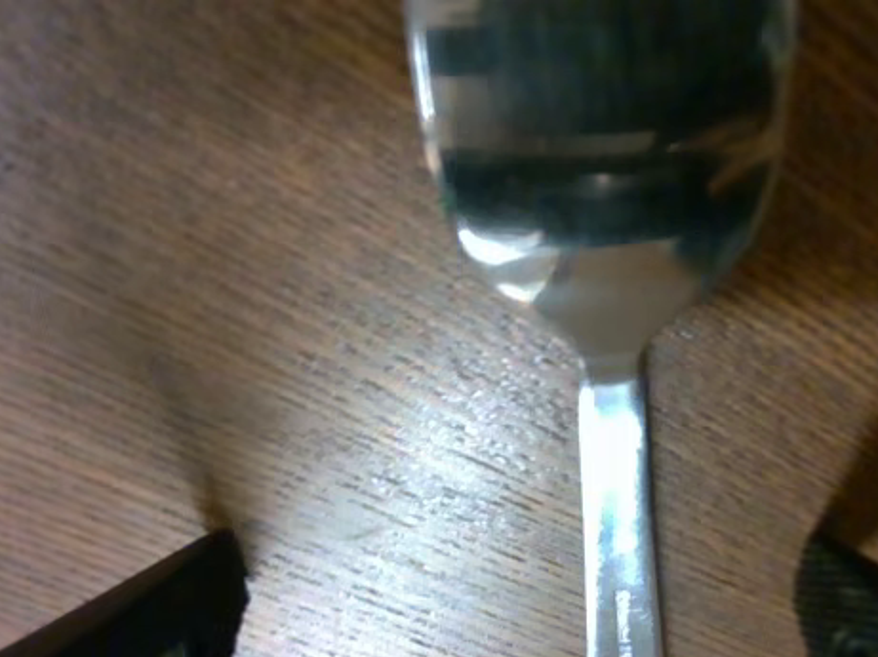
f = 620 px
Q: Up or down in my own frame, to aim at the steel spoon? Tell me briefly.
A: The answer is up.
